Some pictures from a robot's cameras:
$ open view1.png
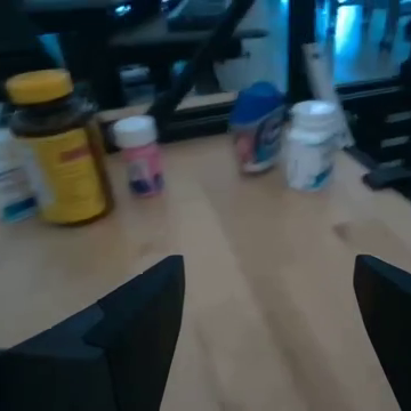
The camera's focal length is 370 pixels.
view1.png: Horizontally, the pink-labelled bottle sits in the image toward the left.
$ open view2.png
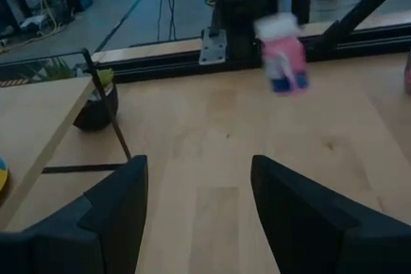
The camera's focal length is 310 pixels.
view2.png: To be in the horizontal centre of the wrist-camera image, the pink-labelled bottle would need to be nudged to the left.
